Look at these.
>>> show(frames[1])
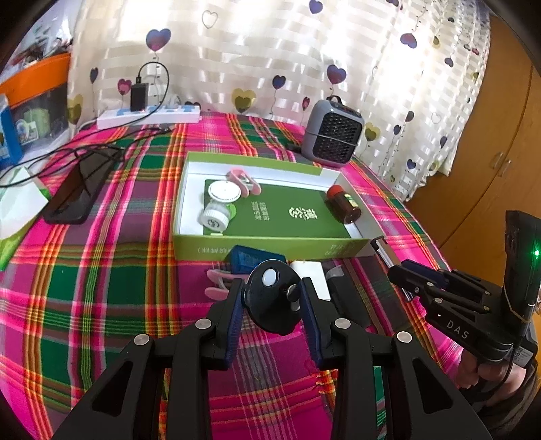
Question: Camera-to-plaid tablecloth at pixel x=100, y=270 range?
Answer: Estimated at 14.0 cm.

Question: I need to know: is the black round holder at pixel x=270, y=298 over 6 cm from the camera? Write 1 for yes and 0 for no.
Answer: 1

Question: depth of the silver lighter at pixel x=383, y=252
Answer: I'd say 19.0 cm.

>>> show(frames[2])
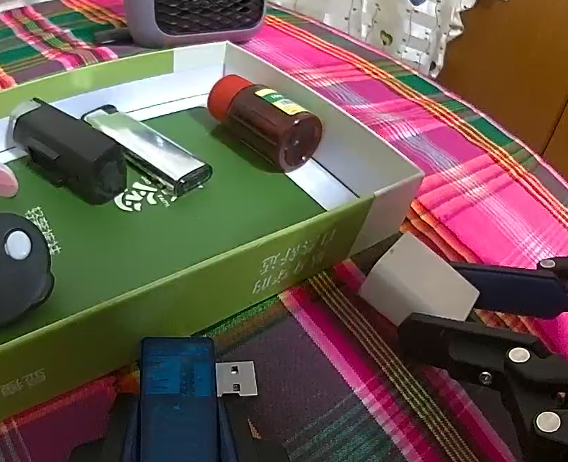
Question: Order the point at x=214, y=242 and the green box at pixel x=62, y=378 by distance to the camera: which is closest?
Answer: The green box at pixel x=62, y=378, by the look of it.

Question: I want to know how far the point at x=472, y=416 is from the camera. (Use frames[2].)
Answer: Roughly 14.0 cm.

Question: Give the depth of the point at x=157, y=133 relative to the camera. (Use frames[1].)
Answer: Close to 33.2 cm.

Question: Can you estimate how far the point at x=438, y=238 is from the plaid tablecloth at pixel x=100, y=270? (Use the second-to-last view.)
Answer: Estimated: 120.5 cm.

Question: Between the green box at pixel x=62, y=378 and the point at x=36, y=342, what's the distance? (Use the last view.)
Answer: 2.2 cm or so.

